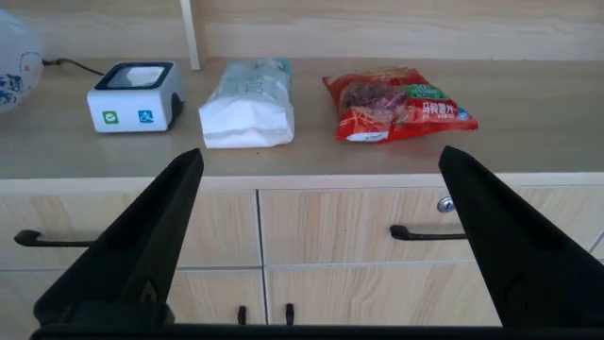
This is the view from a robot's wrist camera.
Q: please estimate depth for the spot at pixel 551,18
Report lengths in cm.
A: about 65.0 cm
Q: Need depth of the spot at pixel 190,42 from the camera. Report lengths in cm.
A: about 56.5 cm
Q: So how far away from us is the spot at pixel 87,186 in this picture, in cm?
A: about 30.3 cm
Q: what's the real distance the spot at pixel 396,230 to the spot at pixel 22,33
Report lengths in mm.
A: about 583 mm
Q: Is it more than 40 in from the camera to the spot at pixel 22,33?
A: nope
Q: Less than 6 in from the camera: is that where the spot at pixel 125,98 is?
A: nope
